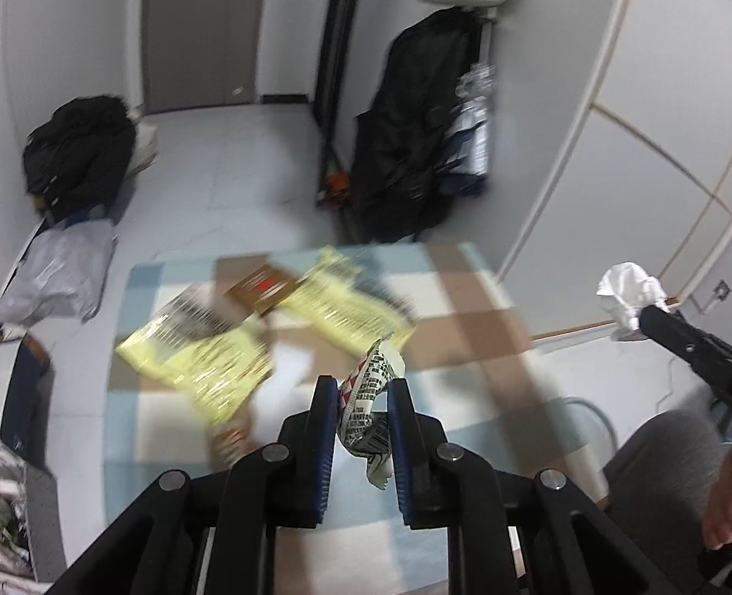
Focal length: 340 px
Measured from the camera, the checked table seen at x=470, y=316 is 36 centimetres away.
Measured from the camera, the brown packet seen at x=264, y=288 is 31 centimetres away.
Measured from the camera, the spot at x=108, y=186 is 78 centimetres away.
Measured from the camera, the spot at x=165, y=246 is 92 centimetres away.
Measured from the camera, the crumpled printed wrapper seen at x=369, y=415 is 11 centimetres away.
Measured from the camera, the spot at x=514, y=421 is 28 centimetres away.
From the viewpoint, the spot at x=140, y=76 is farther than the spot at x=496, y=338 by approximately 116 centimetres.
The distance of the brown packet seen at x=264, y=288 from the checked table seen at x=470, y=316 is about 22 centimetres.
